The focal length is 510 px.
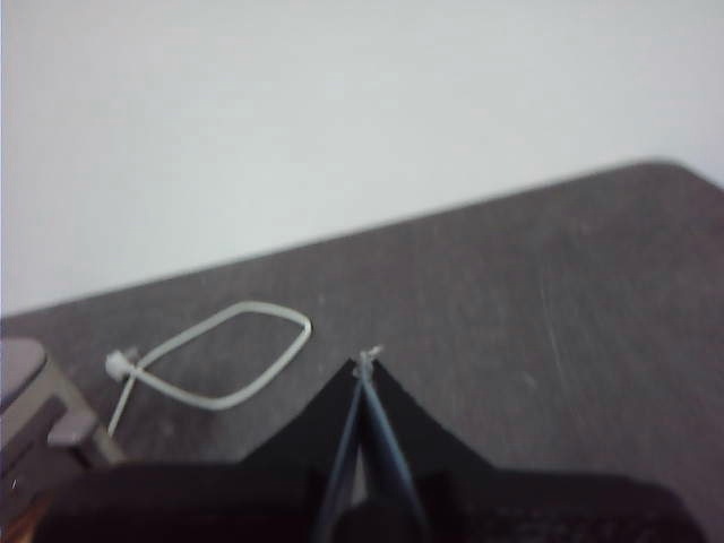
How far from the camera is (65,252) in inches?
33.44

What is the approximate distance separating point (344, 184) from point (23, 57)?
47.2cm

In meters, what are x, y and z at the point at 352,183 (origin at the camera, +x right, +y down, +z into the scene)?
(-0.029, -0.135, 0.797)

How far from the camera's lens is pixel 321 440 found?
0.09m

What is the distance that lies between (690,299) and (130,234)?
0.79 metres

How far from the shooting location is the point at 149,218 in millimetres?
821

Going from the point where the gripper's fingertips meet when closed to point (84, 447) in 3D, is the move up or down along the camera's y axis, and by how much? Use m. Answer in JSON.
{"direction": "down", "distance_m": 0.107}

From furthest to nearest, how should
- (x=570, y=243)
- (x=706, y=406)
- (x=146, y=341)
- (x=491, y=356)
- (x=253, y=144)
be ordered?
(x=253, y=144) → (x=146, y=341) → (x=570, y=243) → (x=491, y=356) → (x=706, y=406)

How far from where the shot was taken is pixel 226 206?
0.81 m

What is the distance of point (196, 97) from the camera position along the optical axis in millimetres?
725

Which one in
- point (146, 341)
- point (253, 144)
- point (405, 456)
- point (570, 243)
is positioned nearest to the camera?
point (405, 456)

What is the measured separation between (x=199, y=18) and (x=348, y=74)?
0.21 metres

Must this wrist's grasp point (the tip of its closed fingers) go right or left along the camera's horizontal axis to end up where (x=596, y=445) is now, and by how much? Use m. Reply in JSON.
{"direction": "right", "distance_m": 0.176}

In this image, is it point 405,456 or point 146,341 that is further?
point 146,341

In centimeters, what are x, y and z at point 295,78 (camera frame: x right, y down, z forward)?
(-10.5, -26.8, 71.4)

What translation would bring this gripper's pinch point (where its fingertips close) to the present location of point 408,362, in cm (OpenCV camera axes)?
(4.0, 7.2, 40.2)

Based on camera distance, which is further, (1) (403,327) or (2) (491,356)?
(1) (403,327)

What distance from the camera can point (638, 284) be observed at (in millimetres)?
551

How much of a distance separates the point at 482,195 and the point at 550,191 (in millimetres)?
102

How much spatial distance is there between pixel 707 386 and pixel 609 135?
462mm

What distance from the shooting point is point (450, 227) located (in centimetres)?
76.7

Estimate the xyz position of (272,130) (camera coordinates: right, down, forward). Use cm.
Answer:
(-14.6, -20.5, 75.2)

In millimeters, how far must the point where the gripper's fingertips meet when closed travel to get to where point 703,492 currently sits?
338

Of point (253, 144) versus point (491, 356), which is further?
point (253, 144)

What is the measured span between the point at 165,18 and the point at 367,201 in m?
0.37

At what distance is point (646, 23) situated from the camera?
0.68 metres

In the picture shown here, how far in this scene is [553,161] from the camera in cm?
78.4
